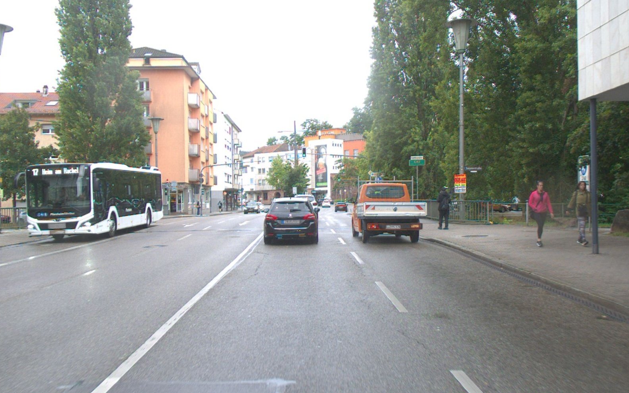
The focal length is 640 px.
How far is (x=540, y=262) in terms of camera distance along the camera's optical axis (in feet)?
44.0

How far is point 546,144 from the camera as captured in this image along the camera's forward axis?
27828 mm

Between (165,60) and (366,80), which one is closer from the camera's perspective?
(366,80)

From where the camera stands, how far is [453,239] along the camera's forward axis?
64.7 ft

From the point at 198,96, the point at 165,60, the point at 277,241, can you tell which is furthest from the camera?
the point at 198,96

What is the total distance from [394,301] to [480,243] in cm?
924

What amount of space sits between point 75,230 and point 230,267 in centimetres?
1285

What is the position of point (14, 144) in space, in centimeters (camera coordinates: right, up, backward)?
(-2813, 461, -6004)

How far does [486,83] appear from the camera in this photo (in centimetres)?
3031

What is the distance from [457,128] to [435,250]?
700 inches

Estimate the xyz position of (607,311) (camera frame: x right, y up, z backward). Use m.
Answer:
(4.00, -1.50, -8.72)

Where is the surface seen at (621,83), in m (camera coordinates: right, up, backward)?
(6.48, 2.27, -13.48)

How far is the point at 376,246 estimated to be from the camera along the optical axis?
738 inches

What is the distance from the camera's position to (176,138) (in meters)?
73.6

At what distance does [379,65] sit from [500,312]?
55648 millimetres

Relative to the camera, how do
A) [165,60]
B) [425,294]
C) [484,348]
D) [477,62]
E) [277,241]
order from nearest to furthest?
[484,348] < [425,294] < [277,241] < [477,62] < [165,60]

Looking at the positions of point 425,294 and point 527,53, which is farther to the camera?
point 527,53

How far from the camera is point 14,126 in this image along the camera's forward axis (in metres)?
61.0

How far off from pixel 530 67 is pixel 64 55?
48008 millimetres

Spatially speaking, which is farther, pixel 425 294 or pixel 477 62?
pixel 477 62

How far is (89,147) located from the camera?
61.1 m

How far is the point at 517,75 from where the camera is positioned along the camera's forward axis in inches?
1152

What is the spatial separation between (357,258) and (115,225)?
14994 mm
